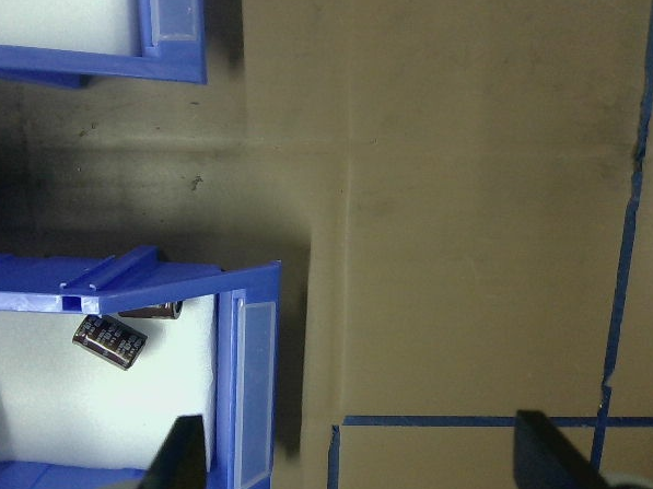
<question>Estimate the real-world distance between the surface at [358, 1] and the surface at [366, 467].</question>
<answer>384 millimetres</answer>
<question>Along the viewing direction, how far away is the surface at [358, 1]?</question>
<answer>369 millimetres</answer>
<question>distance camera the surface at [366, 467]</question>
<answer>449 millimetres</answer>
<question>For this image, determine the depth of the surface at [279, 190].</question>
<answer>396 millimetres</answer>
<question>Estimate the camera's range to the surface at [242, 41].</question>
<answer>372 millimetres</answer>
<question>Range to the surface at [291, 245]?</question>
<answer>405 millimetres</answer>
